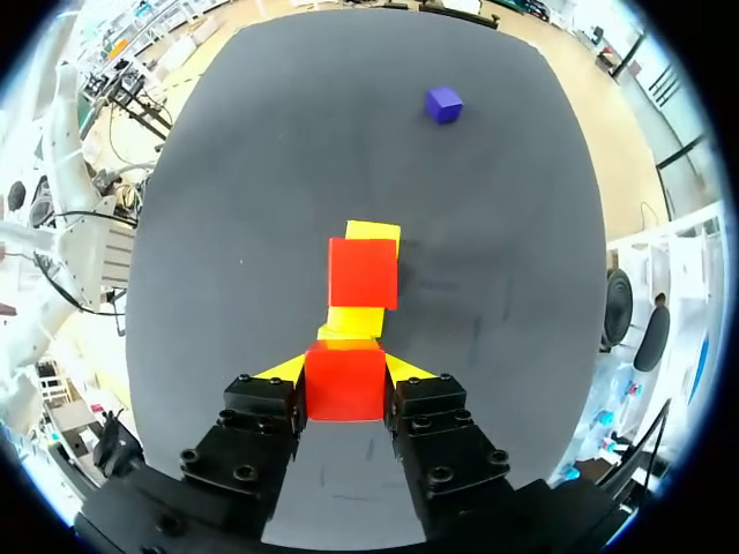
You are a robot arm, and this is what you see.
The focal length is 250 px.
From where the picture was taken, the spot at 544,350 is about nineteen centimetres away.
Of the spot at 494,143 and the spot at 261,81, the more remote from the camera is the spot at 261,81.
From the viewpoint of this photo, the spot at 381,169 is twenty-three centimetres away.
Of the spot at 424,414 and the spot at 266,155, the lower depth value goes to the spot at 424,414.
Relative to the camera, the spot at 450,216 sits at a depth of twenty-two centimetres.
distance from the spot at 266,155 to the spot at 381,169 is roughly thirteen centimetres
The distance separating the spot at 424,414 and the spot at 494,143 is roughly twenty-nine centimetres.
